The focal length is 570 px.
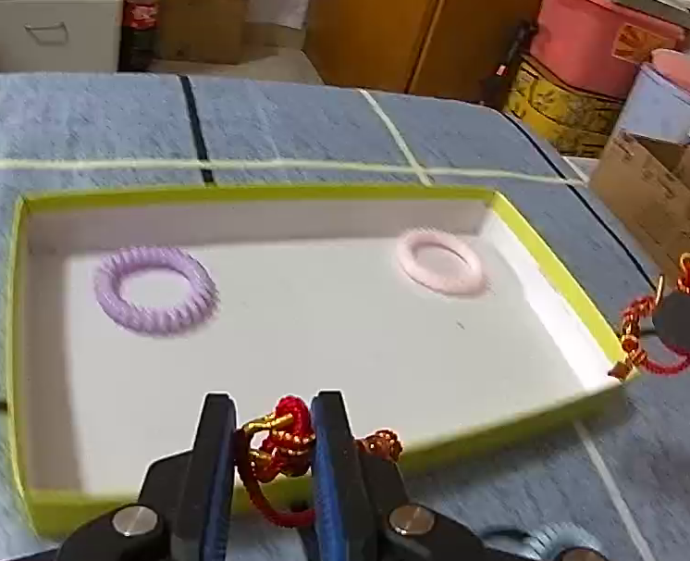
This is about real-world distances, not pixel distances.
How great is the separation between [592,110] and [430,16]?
39.4 cm

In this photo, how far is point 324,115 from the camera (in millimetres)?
419

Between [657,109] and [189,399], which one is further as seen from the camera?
[657,109]

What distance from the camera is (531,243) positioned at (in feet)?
1.07

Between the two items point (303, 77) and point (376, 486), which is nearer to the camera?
point (376, 486)

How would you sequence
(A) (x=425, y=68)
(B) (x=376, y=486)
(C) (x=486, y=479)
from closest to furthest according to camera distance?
(B) (x=376, y=486) < (C) (x=486, y=479) < (A) (x=425, y=68)

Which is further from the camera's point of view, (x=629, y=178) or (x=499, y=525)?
(x=629, y=178)

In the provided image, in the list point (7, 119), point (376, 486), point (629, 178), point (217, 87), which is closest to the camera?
point (376, 486)

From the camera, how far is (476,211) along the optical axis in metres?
0.35

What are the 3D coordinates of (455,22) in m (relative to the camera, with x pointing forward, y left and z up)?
(1.085, -0.242, 0.529)

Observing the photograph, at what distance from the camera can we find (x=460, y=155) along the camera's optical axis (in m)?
0.44

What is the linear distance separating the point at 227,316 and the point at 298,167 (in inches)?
5.57

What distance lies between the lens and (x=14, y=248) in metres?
0.20

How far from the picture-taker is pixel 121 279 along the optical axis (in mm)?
248

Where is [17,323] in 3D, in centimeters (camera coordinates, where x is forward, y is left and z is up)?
(18.7, 12.1, -1.7)

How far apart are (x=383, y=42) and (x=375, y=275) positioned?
1.10 m

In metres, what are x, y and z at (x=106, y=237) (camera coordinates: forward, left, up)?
(0.255, 0.113, 0.020)

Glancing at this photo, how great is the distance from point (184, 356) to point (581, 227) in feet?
1.05

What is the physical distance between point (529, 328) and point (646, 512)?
0.12 m

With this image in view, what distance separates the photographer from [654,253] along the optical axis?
732 millimetres

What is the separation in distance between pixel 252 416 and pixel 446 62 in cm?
109.9

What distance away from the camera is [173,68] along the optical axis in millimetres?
1506

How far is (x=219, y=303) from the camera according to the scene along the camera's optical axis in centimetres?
25.7
